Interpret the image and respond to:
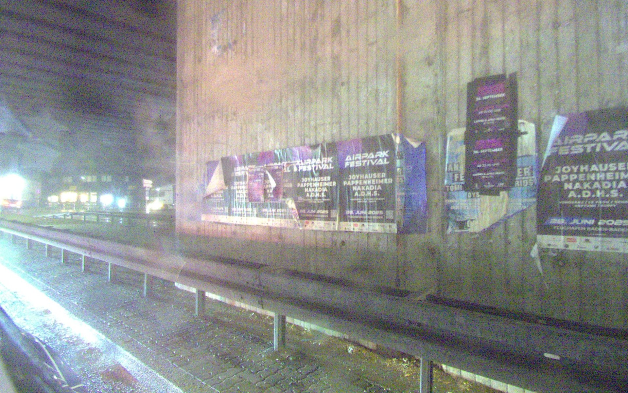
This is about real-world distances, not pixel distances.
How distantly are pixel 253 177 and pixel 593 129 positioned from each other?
3071 mm

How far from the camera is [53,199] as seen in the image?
60019 millimetres

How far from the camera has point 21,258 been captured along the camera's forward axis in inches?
308

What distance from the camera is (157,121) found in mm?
14796

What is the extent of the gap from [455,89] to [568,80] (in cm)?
67

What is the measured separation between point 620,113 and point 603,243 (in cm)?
74

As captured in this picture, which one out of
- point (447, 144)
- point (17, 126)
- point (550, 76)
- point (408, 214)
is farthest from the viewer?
point (17, 126)

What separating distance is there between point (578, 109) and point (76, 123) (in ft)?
60.5

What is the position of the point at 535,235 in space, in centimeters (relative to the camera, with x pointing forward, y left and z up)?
(212, -147, -25)

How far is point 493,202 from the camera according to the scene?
2325mm

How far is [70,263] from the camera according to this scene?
7.07 meters

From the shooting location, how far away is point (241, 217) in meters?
4.05

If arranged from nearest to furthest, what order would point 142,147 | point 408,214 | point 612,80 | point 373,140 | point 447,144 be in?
point 612,80 < point 447,144 < point 408,214 < point 373,140 < point 142,147

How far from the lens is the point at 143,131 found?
17141 millimetres

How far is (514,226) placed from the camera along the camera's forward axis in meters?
2.22

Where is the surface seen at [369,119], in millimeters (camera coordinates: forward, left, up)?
(2922, -542, 661)

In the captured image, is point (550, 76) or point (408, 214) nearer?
point (550, 76)

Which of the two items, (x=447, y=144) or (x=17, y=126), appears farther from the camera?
(x=17, y=126)

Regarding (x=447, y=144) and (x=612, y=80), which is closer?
(x=612, y=80)

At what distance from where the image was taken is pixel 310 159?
11.0 ft

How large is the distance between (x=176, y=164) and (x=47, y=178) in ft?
237

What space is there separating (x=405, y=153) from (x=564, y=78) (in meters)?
1.11

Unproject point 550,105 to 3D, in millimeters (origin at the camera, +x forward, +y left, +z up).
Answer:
(2105, -1558, 561)
